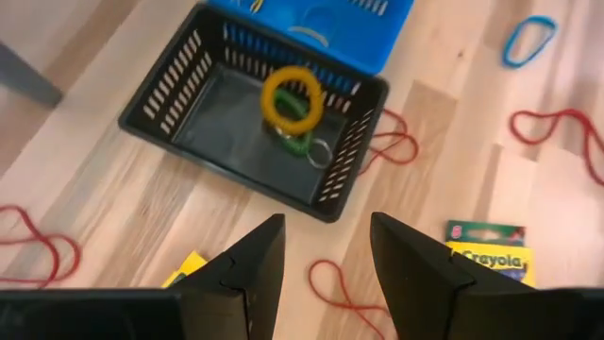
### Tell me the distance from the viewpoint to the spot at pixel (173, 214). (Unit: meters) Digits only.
0.236

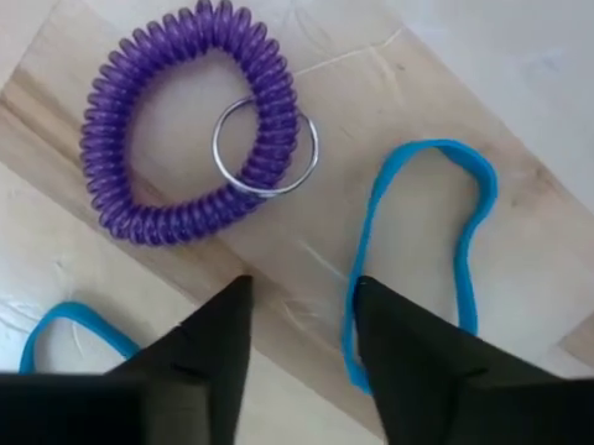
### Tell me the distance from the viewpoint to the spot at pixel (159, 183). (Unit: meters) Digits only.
0.097

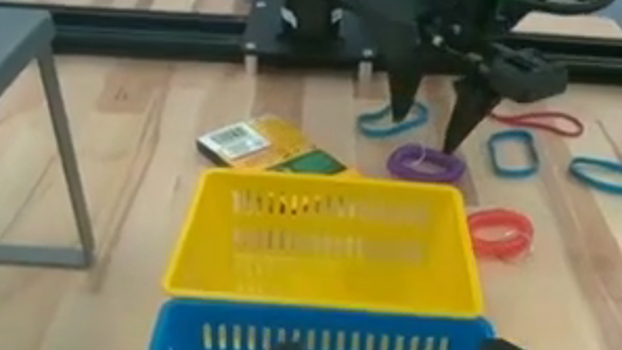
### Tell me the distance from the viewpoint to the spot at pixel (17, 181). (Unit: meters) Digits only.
0.488

